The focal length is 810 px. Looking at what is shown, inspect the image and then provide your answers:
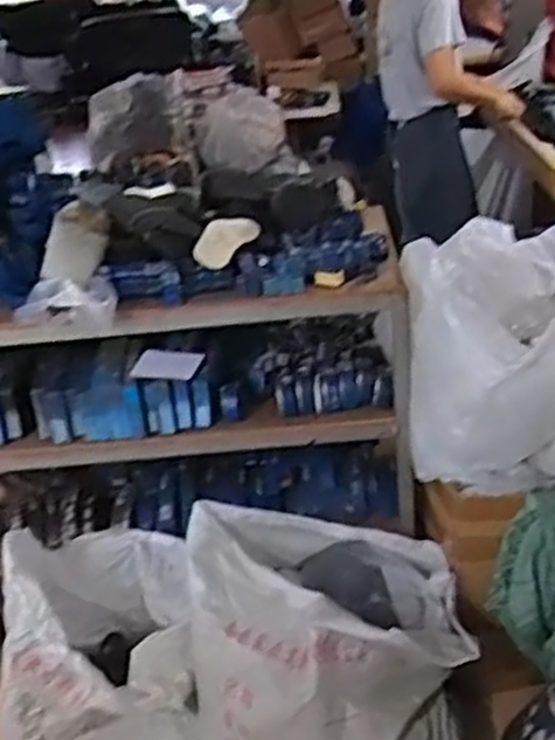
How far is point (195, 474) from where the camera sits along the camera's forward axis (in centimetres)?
192.9

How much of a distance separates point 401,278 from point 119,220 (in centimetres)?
56.2

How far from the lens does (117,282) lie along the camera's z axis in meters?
1.62

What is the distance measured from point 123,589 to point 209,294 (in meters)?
0.73

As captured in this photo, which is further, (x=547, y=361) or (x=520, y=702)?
(x=520, y=702)

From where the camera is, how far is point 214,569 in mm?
1628

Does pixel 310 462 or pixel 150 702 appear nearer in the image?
pixel 150 702

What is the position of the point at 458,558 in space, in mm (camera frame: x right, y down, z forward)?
(393, 408, 1708)

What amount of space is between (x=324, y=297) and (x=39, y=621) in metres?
0.83

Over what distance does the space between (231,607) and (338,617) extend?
0.722 feet

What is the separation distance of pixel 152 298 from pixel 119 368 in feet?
0.69

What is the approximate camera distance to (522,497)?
5.172 feet

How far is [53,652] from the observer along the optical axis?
157.1 centimetres

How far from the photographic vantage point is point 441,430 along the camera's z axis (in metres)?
1.53

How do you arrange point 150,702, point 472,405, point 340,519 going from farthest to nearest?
point 340,519 → point 150,702 → point 472,405

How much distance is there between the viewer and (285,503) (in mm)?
1874

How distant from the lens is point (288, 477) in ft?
6.13

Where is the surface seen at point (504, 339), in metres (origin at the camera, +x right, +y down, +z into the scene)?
(0.396, -0.052, 1.410)

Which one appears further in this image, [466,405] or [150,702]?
[150,702]

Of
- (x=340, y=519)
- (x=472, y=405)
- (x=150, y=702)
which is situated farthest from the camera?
(x=340, y=519)

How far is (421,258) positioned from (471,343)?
0.20m

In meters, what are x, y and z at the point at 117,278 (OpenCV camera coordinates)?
(-0.301, -0.167, 1.619)

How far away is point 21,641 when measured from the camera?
62.27 inches
